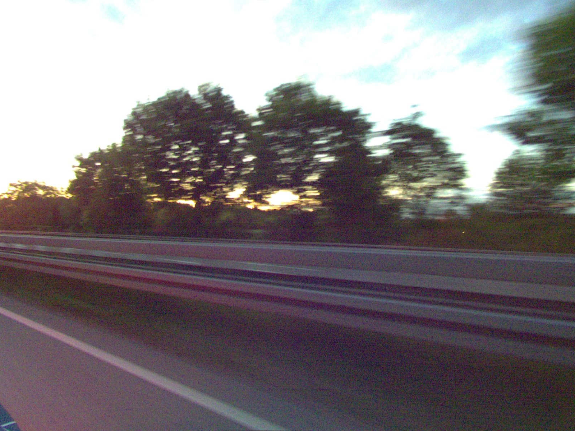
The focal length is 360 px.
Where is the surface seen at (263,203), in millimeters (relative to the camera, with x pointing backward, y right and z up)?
(-28974, -1974, 914)

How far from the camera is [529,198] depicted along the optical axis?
2783cm

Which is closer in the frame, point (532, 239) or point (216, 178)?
point (532, 239)

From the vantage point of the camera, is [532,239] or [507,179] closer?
[532,239]

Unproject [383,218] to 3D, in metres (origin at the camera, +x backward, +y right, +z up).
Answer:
(-21.15, 5.54, -0.19)

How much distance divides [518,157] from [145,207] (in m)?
33.3

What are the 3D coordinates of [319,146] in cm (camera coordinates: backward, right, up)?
(-2071, 178, 388)

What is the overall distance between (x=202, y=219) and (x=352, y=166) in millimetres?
13661

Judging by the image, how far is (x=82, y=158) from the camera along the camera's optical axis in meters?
45.2

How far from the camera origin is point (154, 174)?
28.6 meters

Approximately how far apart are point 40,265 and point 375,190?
18273 mm

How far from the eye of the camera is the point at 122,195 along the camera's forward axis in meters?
36.4

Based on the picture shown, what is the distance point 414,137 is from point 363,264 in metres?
7.63

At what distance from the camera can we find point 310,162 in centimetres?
2044

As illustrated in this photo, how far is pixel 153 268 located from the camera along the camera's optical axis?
12.5 metres

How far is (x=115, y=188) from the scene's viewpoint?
37084 mm

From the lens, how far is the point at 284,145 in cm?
2165

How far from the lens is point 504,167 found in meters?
30.9

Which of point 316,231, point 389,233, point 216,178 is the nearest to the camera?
point 389,233

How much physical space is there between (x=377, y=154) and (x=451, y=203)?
5420 millimetres

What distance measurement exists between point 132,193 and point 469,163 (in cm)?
3178

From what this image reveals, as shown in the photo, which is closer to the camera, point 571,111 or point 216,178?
point 571,111

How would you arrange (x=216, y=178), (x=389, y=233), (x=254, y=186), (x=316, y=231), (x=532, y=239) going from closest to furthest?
(x=532, y=239), (x=389, y=233), (x=316, y=231), (x=254, y=186), (x=216, y=178)
